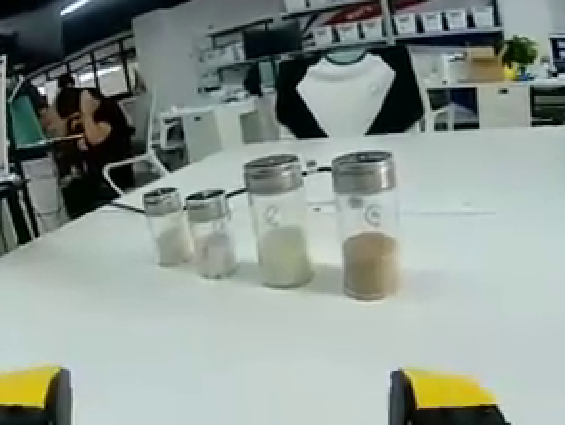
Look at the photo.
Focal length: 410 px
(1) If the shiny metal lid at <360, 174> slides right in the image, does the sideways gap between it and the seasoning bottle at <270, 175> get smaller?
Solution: no
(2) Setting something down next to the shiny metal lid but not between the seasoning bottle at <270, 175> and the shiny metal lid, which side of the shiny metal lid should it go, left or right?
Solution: right
